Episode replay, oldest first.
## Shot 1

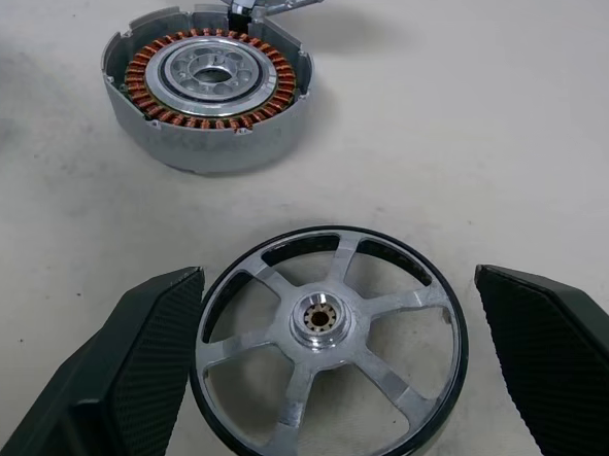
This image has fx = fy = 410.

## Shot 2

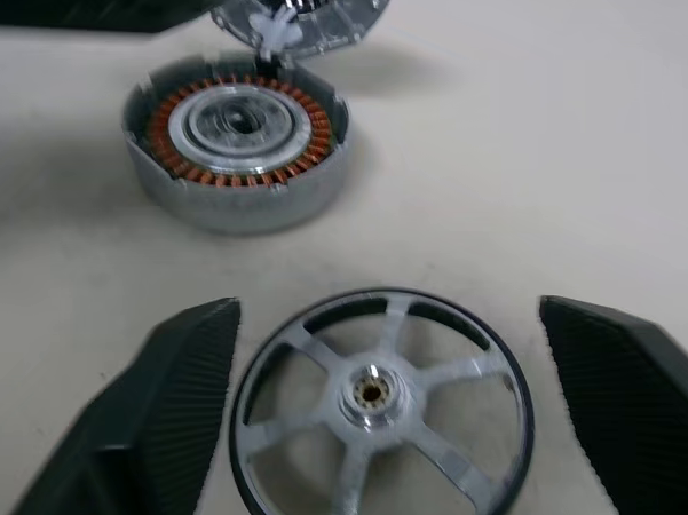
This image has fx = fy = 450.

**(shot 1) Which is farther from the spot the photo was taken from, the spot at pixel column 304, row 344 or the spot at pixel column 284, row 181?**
spot at pixel column 284, row 181

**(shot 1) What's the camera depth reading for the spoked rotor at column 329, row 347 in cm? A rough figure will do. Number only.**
11

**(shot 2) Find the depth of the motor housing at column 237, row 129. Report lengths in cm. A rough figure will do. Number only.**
19

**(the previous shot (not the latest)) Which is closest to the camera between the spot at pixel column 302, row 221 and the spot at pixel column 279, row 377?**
spot at pixel column 279, row 377

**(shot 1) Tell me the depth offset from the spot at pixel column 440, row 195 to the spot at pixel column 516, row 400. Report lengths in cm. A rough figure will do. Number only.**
-9

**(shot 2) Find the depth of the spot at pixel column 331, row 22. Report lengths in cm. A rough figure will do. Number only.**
20

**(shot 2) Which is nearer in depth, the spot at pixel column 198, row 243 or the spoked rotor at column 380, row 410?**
spoked rotor at column 380, row 410

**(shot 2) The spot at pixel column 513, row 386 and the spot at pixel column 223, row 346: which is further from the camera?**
spot at pixel column 513, row 386

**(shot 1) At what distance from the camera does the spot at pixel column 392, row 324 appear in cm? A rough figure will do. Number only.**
14

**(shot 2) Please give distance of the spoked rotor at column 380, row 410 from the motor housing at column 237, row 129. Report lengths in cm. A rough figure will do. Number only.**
13

